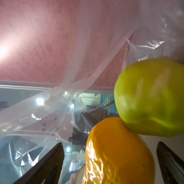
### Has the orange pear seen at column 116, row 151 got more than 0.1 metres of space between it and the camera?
no

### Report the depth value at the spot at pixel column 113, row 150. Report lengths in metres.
0.079 metres

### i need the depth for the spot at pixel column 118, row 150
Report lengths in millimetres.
78 millimetres

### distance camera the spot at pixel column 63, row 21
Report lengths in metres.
0.406 metres

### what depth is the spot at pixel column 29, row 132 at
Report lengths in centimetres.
27.6 centimetres

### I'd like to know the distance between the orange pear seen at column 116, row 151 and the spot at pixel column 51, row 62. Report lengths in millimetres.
574 millimetres

